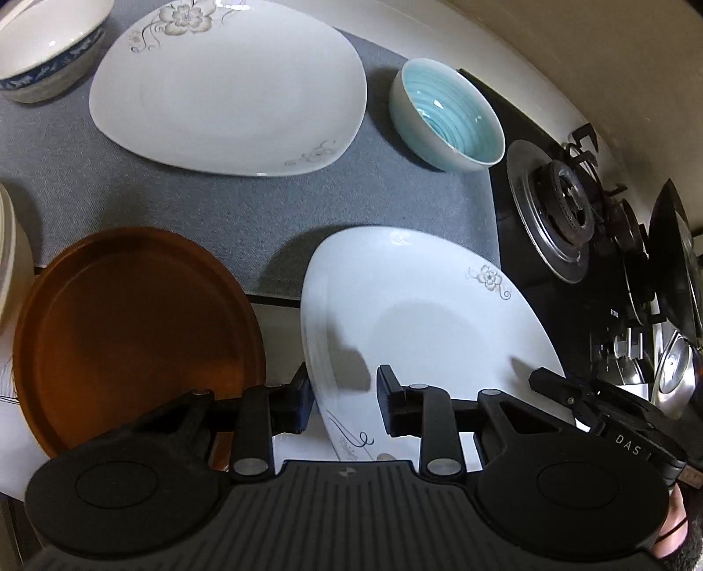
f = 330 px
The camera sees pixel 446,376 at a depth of 19.4 centimeters.
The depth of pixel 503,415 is 7.8 centimeters.
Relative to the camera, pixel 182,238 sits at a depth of 16.7 centimeters.
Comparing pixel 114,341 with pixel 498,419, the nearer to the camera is pixel 498,419.
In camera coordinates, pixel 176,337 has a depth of 16.2 centimeters.
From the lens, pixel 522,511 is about 4.5 centimeters away.
